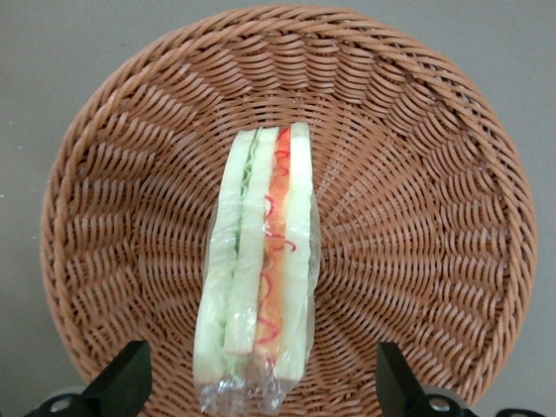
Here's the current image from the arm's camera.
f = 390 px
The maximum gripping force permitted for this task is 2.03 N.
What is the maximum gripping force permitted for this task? 2.03 N
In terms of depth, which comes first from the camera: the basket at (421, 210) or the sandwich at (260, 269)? the sandwich
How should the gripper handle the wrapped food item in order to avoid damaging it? Grip gently, without squeezing.
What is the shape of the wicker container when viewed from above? The wicker container is round.
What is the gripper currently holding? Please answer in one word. Nothing
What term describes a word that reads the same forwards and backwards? Such a word is called a palindrome.
